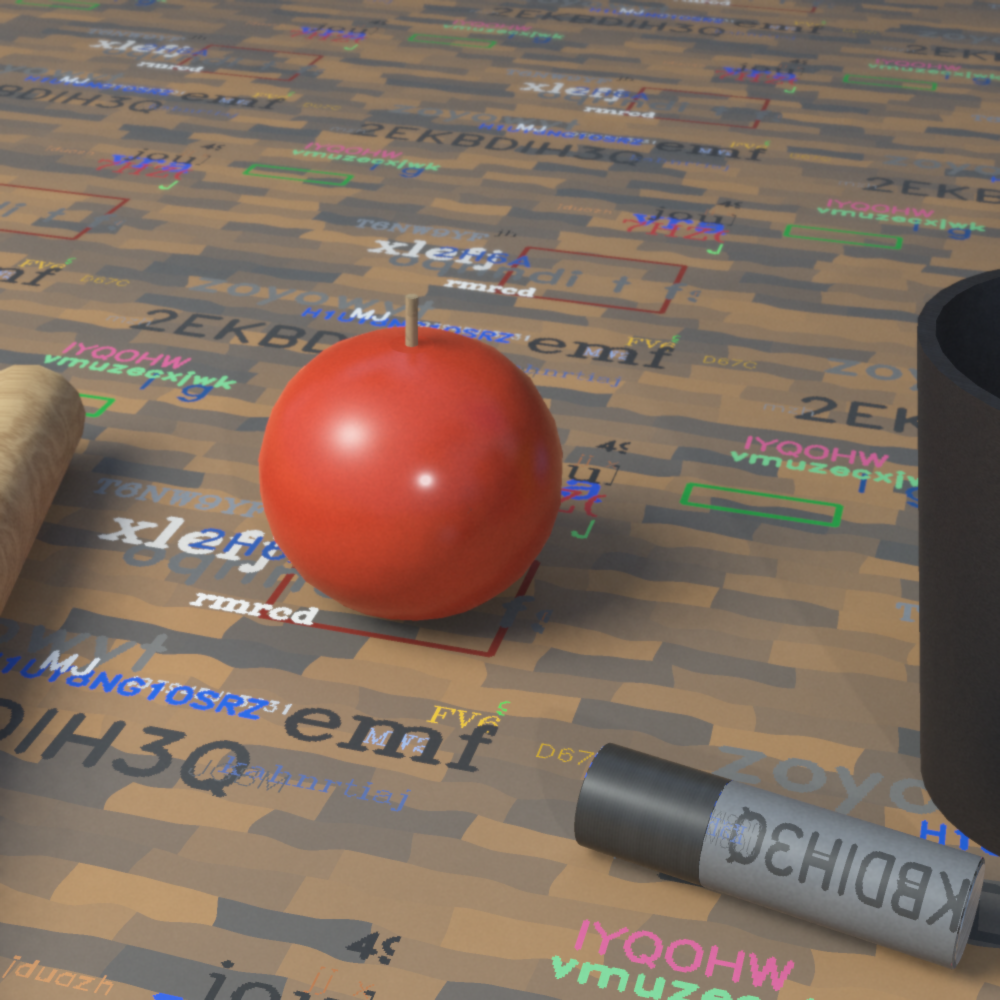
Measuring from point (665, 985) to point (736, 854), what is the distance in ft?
0.079

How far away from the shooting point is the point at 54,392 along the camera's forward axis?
416mm

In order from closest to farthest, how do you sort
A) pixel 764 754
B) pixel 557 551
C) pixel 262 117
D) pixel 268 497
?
pixel 764 754 → pixel 268 497 → pixel 557 551 → pixel 262 117

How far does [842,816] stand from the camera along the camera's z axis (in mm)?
296

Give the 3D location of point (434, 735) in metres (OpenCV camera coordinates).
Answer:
(-0.012, 0.044, 0.343)

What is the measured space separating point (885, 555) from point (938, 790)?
0.090m

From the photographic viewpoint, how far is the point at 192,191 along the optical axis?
60.4 centimetres

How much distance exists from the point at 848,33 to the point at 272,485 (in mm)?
528

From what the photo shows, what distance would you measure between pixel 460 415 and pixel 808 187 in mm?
310

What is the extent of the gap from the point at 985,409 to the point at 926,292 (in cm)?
27.6

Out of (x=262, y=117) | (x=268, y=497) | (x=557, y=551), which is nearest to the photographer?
(x=268, y=497)

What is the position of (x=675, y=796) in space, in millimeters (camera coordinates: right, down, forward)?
(29, 49, 301)

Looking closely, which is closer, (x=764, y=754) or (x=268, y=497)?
(x=764, y=754)

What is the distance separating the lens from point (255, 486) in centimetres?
42.7

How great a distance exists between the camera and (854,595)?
390mm

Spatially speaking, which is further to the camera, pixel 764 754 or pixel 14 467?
pixel 14 467

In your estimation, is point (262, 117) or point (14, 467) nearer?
point (14, 467)

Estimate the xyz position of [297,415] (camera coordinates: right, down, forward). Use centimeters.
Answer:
(-3.9, -1.6, 35.4)

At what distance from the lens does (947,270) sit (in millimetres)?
557

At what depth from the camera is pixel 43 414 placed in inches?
15.99

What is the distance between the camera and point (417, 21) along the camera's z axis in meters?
0.805

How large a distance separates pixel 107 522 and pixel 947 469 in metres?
0.200

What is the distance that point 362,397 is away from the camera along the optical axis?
34.9 cm
